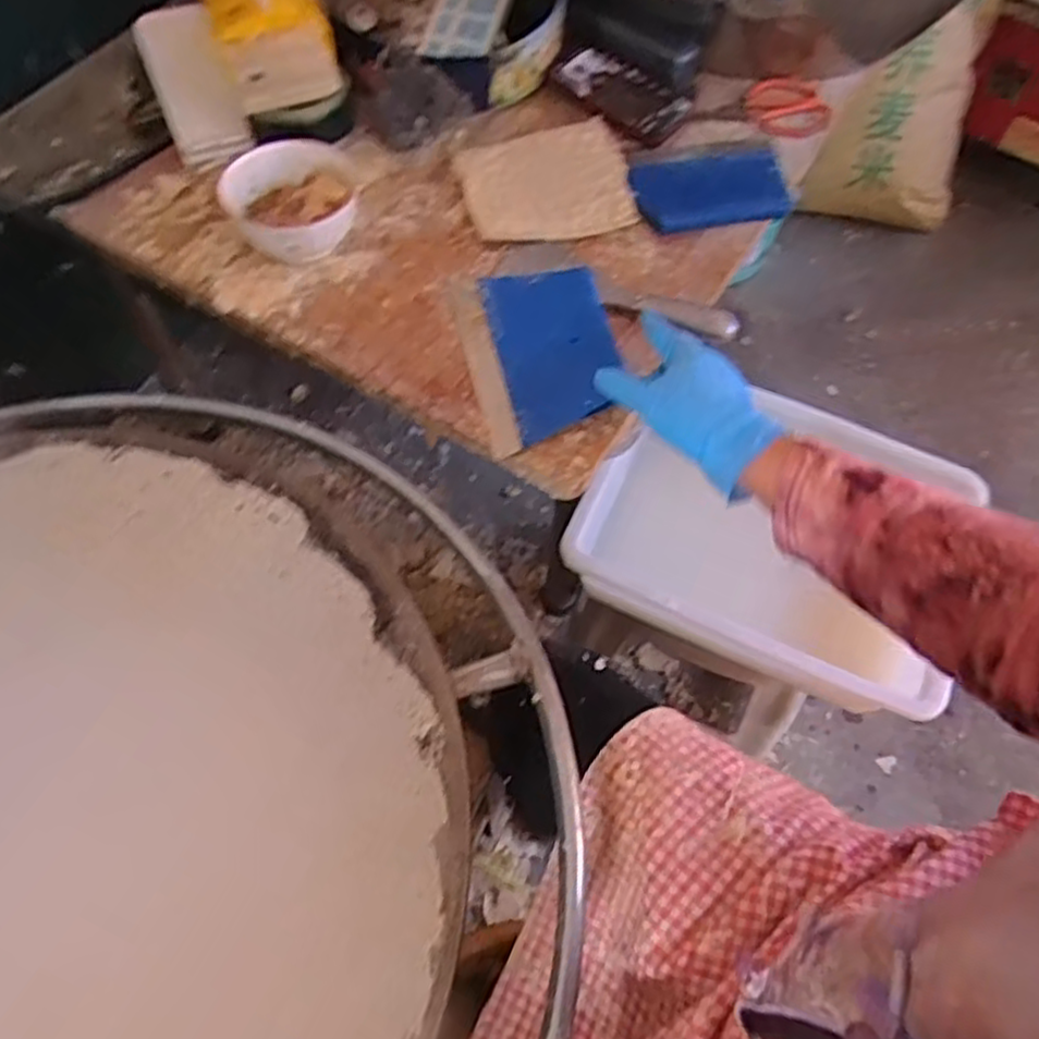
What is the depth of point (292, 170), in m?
0.68
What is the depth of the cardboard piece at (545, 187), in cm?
76.8
